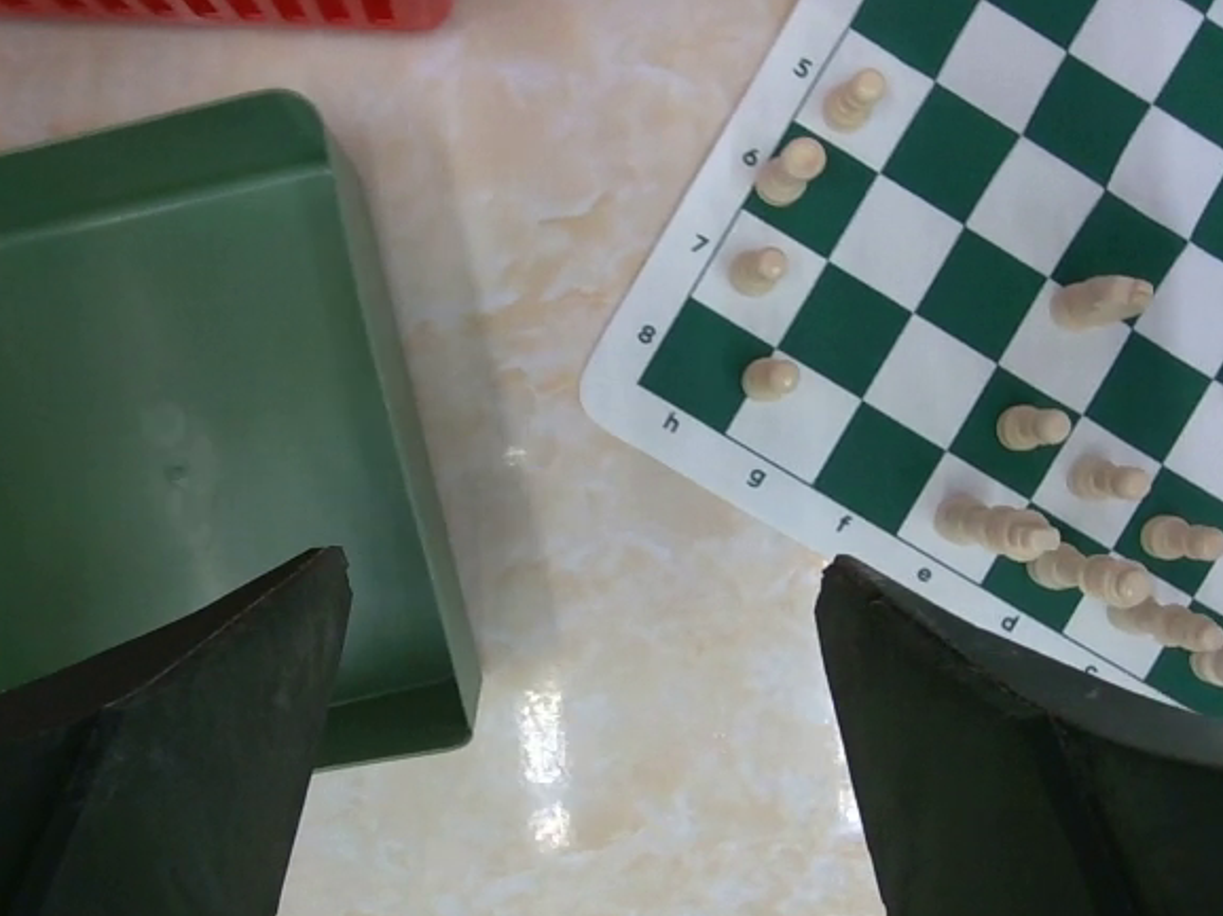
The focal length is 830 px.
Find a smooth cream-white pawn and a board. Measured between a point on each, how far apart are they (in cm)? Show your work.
Smooth cream-white pawn: pixel (1029, 428), depth ~ 28.7 cm
Board: pixel (1048, 142), depth ~ 29.9 cm
Offset across the image ~ 10.6 cm
Depth offset = 29.9 - 28.7 = 1.2 cm
Total distance = sqrt(offset across the image**2 + depth offset**2) = sqrt(10.6**2 + 1.2**2) = 10.7 cm
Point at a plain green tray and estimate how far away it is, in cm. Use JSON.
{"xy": [149, 396], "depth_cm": 29.5}
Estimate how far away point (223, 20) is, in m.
0.276
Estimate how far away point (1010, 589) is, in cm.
30.7
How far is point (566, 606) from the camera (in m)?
0.303
